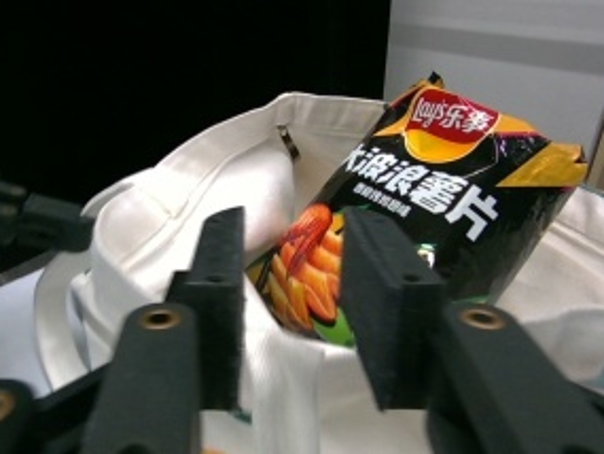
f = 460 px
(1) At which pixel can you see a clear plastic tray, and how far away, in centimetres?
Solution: I can't find the clear plastic tray in this picture.
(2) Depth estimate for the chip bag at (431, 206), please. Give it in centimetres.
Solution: roughly 23.9 cm
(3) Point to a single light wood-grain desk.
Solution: I don't see a single light wood-grain desk.
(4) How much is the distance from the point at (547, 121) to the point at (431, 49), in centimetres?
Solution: roughly 42.6 cm
